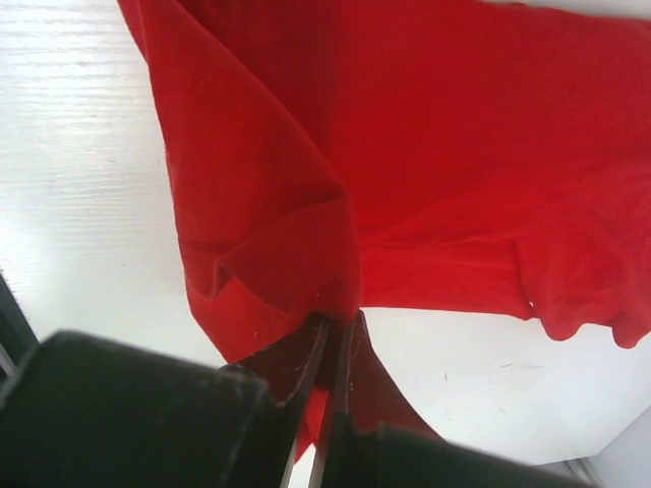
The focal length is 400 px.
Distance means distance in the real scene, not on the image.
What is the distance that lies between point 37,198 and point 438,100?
218 mm

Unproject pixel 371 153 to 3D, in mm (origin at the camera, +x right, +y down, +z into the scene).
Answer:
(24, -52, 233)

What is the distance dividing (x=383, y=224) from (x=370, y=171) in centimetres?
3.4

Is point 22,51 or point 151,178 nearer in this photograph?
point 22,51

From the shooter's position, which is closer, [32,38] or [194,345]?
[32,38]

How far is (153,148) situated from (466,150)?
178 millimetres

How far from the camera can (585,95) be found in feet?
0.778

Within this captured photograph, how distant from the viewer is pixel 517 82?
22.4 centimetres

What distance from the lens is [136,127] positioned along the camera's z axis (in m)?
0.195

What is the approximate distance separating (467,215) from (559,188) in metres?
0.069

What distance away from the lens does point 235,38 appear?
17.6cm

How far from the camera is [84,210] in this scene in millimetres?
210

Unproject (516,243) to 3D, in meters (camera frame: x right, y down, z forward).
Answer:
(0.137, 0.001, 0.296)

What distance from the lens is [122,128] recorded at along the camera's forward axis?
193 millimetres

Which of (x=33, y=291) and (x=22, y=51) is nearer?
(x=22, y=51)

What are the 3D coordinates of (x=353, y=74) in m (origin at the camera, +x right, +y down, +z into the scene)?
(0.011, -0.087, 0.208)

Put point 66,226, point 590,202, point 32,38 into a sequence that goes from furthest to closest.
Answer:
point 590,202 → point 66,226 → point 32,38

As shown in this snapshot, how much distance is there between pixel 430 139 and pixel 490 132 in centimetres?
3.7

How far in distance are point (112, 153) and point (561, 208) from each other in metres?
0.290

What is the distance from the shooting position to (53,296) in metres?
0.233

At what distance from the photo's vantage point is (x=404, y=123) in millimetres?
229

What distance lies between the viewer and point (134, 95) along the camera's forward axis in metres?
0.186

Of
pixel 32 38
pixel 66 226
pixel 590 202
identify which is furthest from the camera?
pixel 590 202
